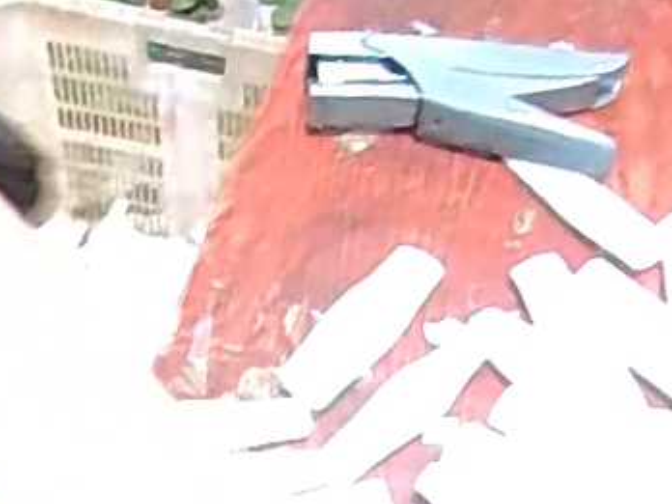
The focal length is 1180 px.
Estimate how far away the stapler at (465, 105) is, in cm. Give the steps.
Opposite edges: (307, 51), (612, 101)
Physical size ≈ 14.8 cm
Size in the image = √((612 - 307)² + (101 - 51)²) = 309 px
Depth = focal length · physical size / size in the image = 1180 · 14.8 / 309 = 56.5 cm
